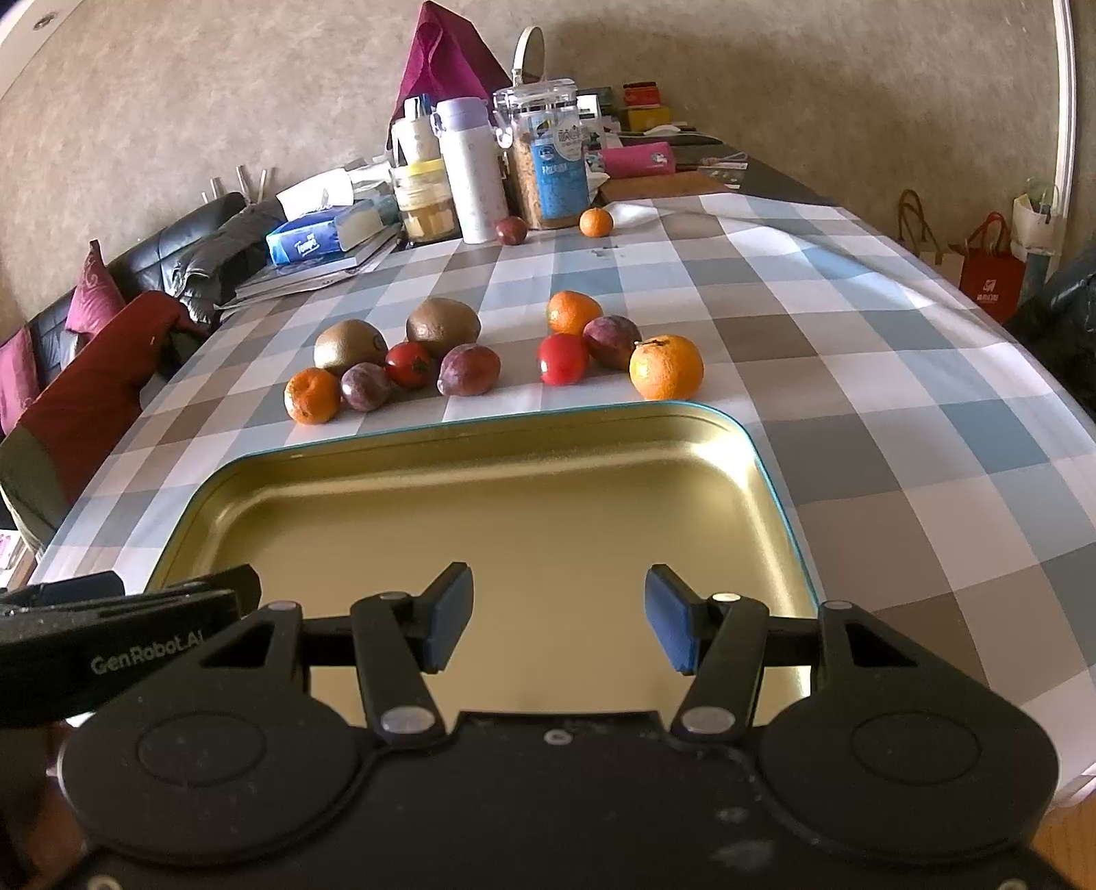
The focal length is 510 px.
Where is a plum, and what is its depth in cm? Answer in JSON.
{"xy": [610, 338], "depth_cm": 31.3}
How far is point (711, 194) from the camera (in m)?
0.576
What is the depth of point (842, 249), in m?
0.452
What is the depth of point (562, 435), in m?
0.258
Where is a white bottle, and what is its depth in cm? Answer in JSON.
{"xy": [470, 149], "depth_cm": 52.0}
